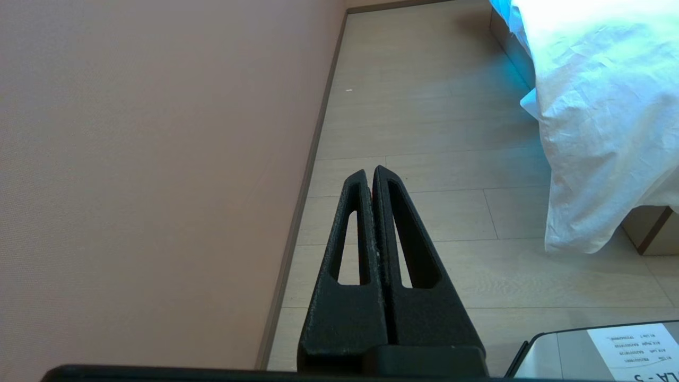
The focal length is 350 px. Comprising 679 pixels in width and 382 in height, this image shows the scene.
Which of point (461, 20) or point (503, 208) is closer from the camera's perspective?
point (503, 208)

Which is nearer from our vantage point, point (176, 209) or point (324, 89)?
point (176, 209)

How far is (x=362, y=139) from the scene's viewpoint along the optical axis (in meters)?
1.293

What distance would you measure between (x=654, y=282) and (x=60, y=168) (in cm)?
107.1

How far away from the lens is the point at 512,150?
1127mm

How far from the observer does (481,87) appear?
55.46 inches

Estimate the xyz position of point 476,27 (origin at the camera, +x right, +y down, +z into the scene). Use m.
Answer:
(0.716, -0.890, 1.805)

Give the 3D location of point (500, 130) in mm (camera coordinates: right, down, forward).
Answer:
(561, -230, 1202)

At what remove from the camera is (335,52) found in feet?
5.680

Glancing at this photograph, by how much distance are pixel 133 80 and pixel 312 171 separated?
0.837 meters

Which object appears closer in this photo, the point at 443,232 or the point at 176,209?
the point at 176,209

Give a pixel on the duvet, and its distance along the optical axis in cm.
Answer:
[589, 138], 53.4 cm

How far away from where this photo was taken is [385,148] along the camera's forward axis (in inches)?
48.65

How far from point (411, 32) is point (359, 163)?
1.096 metres

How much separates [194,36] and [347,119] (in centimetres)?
93.5

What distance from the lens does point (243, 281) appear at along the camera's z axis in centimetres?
66.9

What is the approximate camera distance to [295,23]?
3.416 ft

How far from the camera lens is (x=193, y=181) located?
0.500 meters
